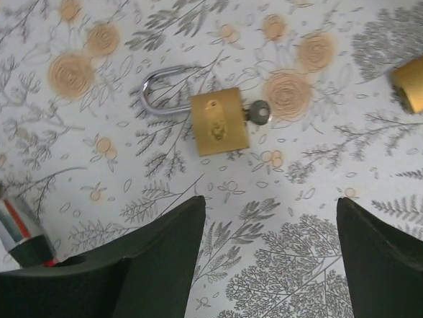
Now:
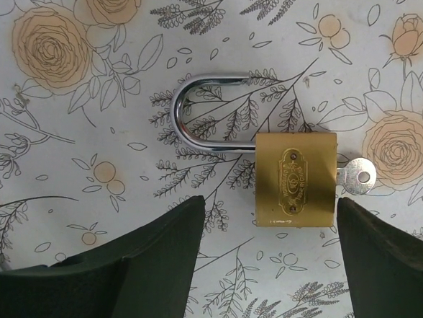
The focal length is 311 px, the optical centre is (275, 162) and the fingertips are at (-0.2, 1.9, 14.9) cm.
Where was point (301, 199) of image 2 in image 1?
[222, 129]
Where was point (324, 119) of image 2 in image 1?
[234, 84]
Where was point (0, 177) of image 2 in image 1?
[39, 162]
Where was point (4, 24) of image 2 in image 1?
[45, 67]
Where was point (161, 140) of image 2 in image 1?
[137, 118]
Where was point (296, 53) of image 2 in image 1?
[210, 49]
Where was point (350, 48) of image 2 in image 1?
[240, 40]
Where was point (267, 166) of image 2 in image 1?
[199, 113]
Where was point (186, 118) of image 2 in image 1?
[151, 100]
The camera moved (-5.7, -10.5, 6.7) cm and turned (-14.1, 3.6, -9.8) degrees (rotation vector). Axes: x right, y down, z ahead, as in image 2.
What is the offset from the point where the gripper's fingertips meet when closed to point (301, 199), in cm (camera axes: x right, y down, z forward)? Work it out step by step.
Match in image 1: (222, 129)
Lens distortion: small
With the camera's turn undone = (222, 129) rotated by (14.1, -3.6, 9.8) degrees = (211, 36)
Parallax in y = 36 - 199 = -163 px
Pixels from centre = 36 - 162 = -126 px
Depth = (focal length * move down - pixels from centre * move ahead) / parallax = (311 * (-10.5) - (-126) * 6.7) / (-163) = (-3265.5 - (-844.2)) / (-163) = -2421.3 / (-163) = 14.9 cm
Right of the camera = (x - centre x) * depth / focal length = (301 - 275) * 14.9 / 311 = 1.2 cm
Down from the camera = (y - centre y) * depth / focal length = (199 - 162) * 14.9 / 311 = 1.8 cm
From the fingertips = (right, down, depth) - fingertips = (1.2, 1.8, 14.9) - (-0.2, 1.9, 14.9) = (1.4, -0.1, 0.0) cm
Between the fingers? yes
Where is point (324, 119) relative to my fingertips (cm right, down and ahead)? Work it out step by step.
Match in image 1: (234, 84)
Lens distortion: small
With the camera's turn undone = (234, 84) rotated by (14.1, -3.6, 9.8) degrees = (231, -14)
Parallax in y = -14 - 119 = -133 px
Pixels from centre = -14 - 162 = -176 px
Depth = (focal length * move down - pixels from centre * move ahead) / parallax = (311 * (-10.5) - (-176) * 6.7) / (-133) = (-3265.5 - (-1179.2)) / (-133) = -2086.3 / (-133) = 15.7 cm
Right of the camera = (x - centre x) * depth / focal length = (324 - 275) * 15.7 / 311 = 2.5 cm
Down from the camera = (y - centre y) * depth / focal length = (119 - 162) * 15.7 / 311 = -2.2 cm
From the fingertips = (right, down, depth) - fingertips = (2.5, -2.2, 15.7) - (-0.2, 1.9, 14.9) = (2.7, -4.1, 0.8) cm
Between the fingers? no
